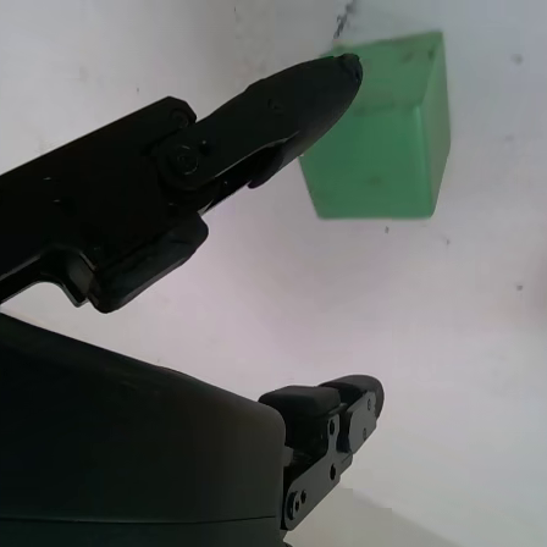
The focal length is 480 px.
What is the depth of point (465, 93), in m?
0.18
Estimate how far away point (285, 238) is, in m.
0.29
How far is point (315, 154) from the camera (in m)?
0.17
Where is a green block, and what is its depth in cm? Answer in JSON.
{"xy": [382, 133], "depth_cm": 15.2}
